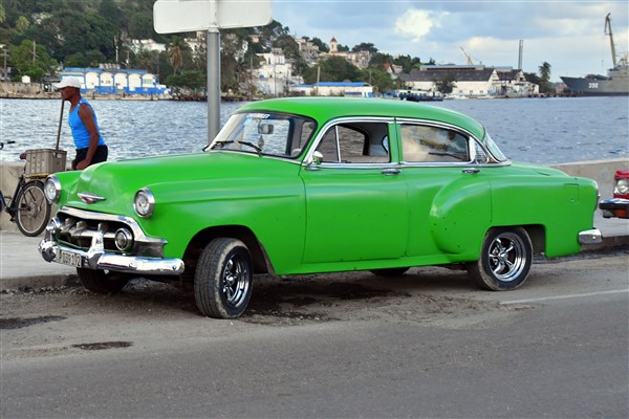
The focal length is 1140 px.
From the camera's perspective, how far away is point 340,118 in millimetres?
10086

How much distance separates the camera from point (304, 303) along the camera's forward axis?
1004cm

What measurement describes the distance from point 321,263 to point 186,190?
4.83 ft

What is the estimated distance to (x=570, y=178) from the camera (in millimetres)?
11523

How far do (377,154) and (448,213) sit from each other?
2.75 ft

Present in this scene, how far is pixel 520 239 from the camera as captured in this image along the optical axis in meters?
11.1

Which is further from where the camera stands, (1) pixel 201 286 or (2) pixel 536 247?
(2) pixel 536 247

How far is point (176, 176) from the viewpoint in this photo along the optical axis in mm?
9062

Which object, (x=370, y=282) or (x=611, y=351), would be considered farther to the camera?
(x=370, y=282)

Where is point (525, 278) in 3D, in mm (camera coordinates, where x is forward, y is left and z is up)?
(11211, -2073, -674)

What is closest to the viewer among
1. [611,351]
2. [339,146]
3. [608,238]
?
[611,351]

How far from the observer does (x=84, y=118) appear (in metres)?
12.8

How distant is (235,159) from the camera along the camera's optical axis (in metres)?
9.67

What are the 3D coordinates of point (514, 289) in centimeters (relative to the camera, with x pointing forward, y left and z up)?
(1099, -192, -77)

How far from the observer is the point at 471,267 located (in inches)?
428

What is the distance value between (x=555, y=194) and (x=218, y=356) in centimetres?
480

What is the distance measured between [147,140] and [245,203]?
207 ft

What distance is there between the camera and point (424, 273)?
1218 centimetres

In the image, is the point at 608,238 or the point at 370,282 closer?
the point at 370,282

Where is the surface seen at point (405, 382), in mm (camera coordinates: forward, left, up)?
(7094, -563, -1077)

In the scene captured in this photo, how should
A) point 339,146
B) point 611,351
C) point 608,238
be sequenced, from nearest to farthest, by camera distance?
point 611,351
point 339,146
point 608,238

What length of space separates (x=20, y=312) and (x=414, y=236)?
348cm

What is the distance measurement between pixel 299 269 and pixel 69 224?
1.93 meters
